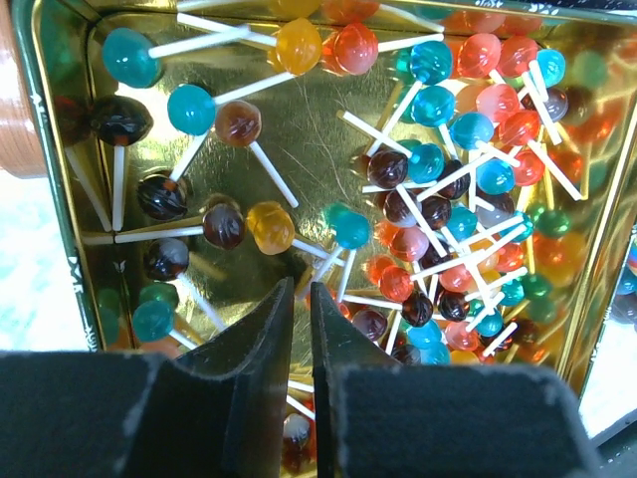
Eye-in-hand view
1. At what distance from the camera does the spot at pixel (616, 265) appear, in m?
0.137 m
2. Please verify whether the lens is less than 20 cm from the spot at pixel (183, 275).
Yes
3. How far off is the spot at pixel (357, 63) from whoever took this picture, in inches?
4.8 in
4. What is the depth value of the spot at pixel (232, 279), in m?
0.146 m
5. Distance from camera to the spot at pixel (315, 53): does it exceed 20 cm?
No
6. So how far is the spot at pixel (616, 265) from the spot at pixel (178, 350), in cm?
16.0 cm
